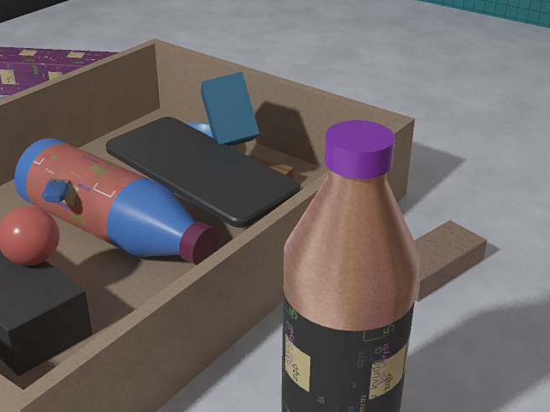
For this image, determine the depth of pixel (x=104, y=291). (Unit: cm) around 56.6 centimetres
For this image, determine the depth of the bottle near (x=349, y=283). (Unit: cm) around 34.1 centimetres
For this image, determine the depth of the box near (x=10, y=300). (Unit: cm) around 49.7 centimetres
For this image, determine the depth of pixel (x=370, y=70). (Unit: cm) around 92.3 centimetres
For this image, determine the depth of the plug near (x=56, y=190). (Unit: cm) around 57.4 centimetres
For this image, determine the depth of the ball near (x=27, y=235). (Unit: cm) around 50.4 centimetres
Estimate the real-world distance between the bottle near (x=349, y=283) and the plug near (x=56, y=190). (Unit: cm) around 30.6 centimetres
